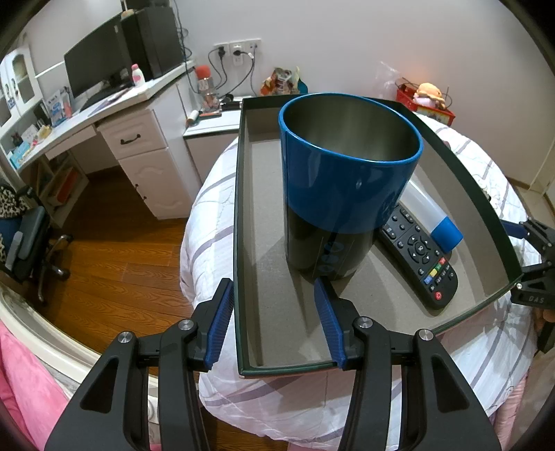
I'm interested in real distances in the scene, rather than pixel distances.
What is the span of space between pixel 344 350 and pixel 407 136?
0.099 metres

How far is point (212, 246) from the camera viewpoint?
179mm

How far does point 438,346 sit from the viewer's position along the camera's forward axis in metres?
0.055

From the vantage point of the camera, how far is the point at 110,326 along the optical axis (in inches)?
29.94

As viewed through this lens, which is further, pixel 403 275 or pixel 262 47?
pixel 262 47

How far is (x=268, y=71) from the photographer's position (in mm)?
904

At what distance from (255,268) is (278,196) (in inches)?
3.00

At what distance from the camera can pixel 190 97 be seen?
86.9 cm

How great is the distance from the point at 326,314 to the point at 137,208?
1.434 metres

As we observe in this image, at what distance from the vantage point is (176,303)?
845mm

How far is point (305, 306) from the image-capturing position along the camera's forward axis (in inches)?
5.69

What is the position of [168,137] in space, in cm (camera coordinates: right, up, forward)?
(-41.5, 36.3, 73.6)

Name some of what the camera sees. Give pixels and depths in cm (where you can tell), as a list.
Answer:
- box [239,215]
- blue cap [447,235]: 14.6 cm
- black remote [420,257]: 14.2 cm

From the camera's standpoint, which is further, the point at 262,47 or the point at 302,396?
the point at 262,47

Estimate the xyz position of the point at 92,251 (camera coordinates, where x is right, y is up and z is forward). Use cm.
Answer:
(-117.1, -15.4, 102.6)

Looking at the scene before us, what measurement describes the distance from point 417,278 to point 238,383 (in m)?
0.156

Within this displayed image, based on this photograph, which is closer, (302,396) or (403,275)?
(302,396)

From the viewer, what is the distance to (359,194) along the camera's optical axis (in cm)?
7.4
